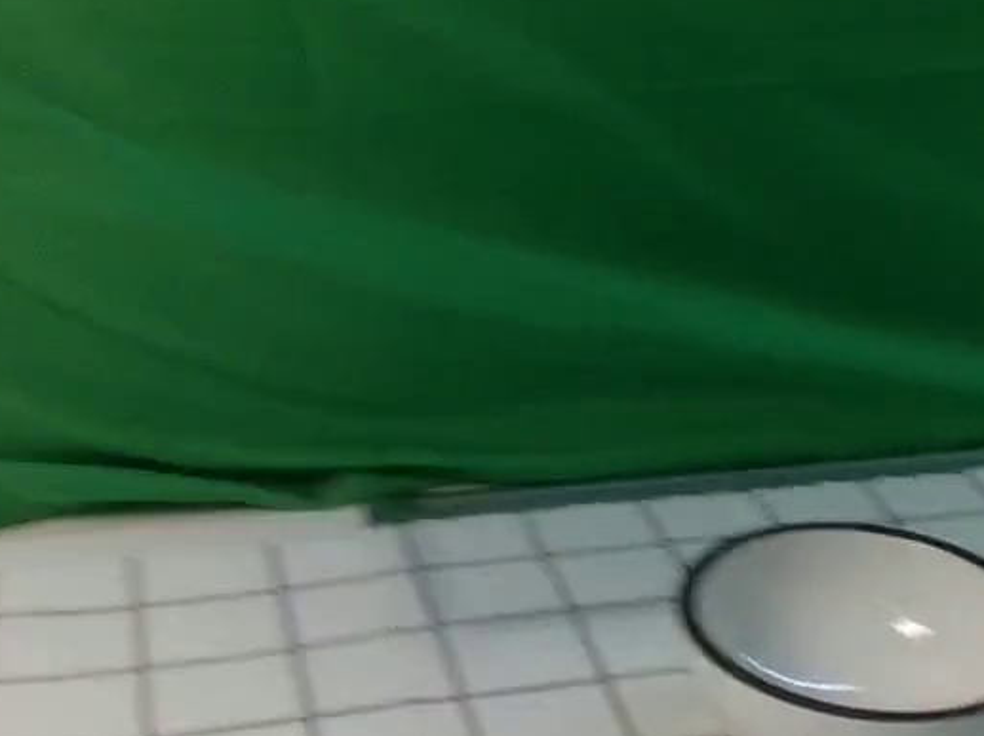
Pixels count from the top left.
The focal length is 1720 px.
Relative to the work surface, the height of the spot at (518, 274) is 0.085 m.
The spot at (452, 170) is 0.126 m above the work surface.
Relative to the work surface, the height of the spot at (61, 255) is 0.098 m.
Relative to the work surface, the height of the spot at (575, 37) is 0.176 m.
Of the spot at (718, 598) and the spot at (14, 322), the spot at (14, 322) is higher.
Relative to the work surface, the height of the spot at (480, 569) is 0.000 m.
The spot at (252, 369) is 0.052 m above the work surface.
